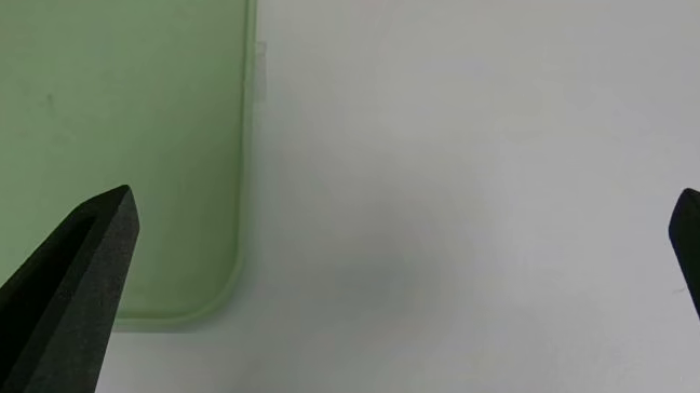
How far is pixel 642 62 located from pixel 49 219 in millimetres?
291

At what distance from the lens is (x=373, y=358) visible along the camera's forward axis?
30.8 centimetres

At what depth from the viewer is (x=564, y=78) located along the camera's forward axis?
0.330 m

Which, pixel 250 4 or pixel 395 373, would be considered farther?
pixel 250 4

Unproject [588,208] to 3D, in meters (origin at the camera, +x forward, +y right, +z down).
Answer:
(0.314, 0.106, 0.006)

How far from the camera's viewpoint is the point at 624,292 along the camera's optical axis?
303 millimetres

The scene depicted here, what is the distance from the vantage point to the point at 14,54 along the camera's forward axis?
365mm

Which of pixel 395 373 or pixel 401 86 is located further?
pixel 401 86

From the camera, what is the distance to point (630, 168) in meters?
0.316

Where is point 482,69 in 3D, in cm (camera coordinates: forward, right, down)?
(33.6, 6.2, -5.9)

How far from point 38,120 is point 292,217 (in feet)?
0.464

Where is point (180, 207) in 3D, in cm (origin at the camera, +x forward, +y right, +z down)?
(33.4, -8.1, 0.6)

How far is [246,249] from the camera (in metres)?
0.326

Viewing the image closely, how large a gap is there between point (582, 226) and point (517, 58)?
0.278ft

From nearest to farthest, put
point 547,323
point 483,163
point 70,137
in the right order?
point 547,323, point 483,163, point 70,137

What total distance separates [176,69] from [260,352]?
0.147 metres

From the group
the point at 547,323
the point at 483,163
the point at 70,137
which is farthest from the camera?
the point at 70,137

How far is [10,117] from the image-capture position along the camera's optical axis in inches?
14.03

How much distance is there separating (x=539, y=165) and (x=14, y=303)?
267 millimetres

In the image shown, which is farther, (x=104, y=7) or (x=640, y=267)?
(x=104, y=7)

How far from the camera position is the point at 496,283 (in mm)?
310

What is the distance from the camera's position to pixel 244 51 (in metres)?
0.351

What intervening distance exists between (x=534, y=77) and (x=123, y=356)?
23.2 centimetres
